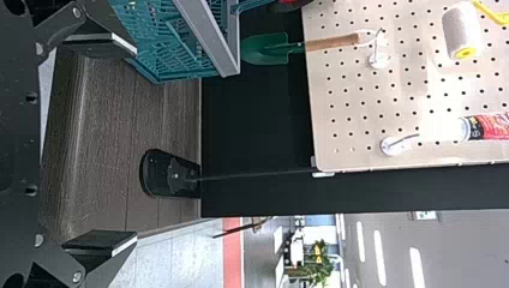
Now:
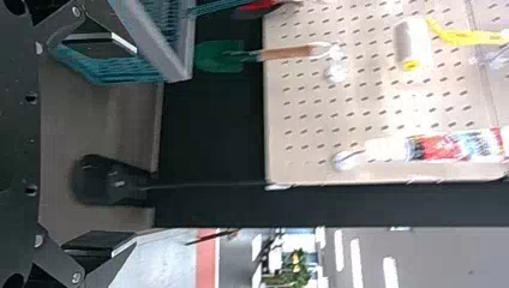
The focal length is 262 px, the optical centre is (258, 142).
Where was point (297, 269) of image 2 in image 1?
[319, 260]
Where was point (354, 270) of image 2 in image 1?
[378, 261]
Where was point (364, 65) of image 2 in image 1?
[406, 50]
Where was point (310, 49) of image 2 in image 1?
[358, 37]
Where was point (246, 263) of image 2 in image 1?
[269, 255]
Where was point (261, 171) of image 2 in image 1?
[304, 159]
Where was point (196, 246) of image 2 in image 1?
[223, 239]
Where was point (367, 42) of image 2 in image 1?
[408, 27]
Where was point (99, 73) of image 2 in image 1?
[158, 72]
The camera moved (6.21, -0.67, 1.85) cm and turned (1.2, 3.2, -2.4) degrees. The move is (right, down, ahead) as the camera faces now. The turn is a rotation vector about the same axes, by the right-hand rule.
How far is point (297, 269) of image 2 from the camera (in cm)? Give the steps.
Match in image 1: (319, 260)
Lens distortion: small
With the camera's turn undone = (319, 260) rotated by (-1.2, -3.2, 2.4) degrees = (299, 267)
Shift in x = 299 − 297 = 2 px, too small to triangulate
Estimated depth ≈ 400.5 cm
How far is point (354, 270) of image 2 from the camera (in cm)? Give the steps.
Match in image 1: (378, 261)
Lens distortion: small
With the camera's turn undone = (378, 261) rotated by (-1.2, -3.2, 2.4) degrees = (357, 269)
Shift in x = 357 − 354 = 3 px, too small to triangulate
Estimated depth ≈ 373.8 cm
